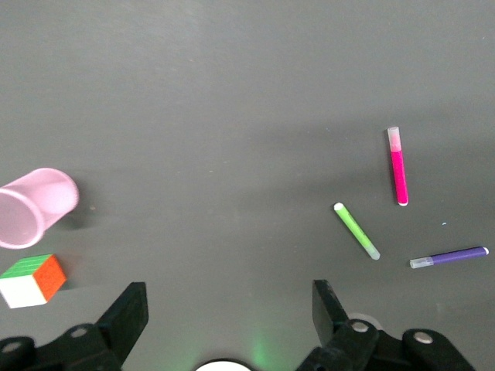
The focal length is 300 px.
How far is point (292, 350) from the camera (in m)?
0.62
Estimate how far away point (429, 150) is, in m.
0.46
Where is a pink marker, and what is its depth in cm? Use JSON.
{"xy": [394, 138], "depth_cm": 44.2}
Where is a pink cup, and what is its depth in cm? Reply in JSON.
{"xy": [42, 196], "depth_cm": 41.2}
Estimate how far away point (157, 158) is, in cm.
46.1
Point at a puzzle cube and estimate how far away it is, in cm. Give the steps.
Pixel: (33, 280)
Endpoints: (29, 258), (36, 304)
Size in pixels = √((36 - 29)² + (304 - 258)²) = 47 px
Real size ≈ 8.2 cm
Depth = focal length · real size / size in pixels = 300 · 8.2 / 47 = 52.3 cm
